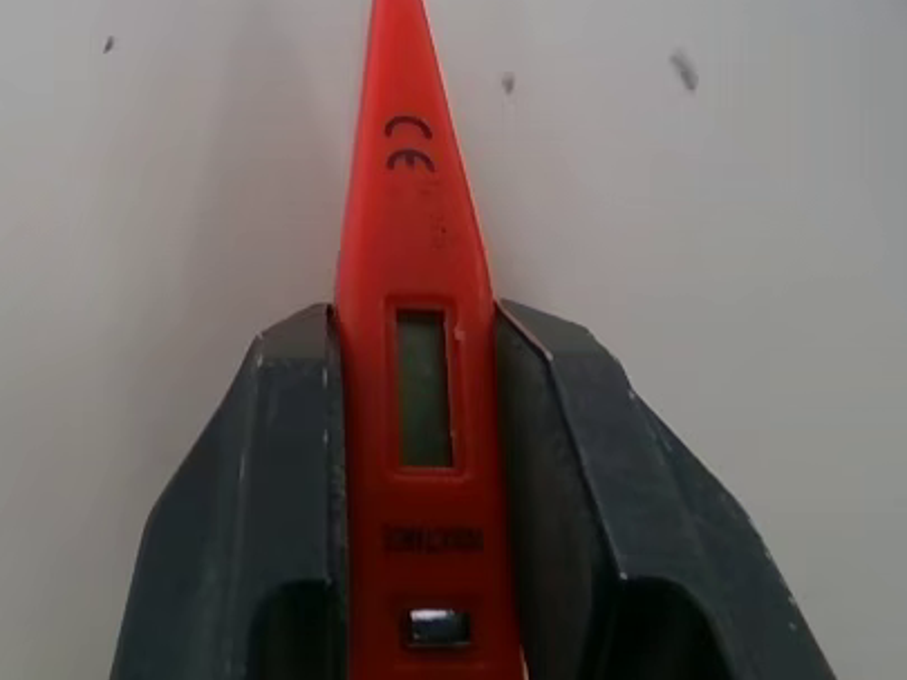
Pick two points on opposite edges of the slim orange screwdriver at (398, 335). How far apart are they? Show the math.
Real size ≈ 1.5 cm
Edge pixels: (342, 337), (494, 333)
Apparent size = √((494 - 342)² + (337 - 333)²) = 152 px
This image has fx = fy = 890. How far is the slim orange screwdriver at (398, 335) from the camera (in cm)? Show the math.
Distance = focal length × real size / apparent size = 890 × 1.5 / 152 = 8.8 cm
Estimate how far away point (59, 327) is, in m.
0.10
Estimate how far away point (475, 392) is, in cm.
8.5
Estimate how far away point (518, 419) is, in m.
0.08
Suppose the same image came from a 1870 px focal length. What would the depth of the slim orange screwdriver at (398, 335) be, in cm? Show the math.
Distance = focal length × real size / apparent size = 1870 × 1.5 / 152 = 18.5 cm
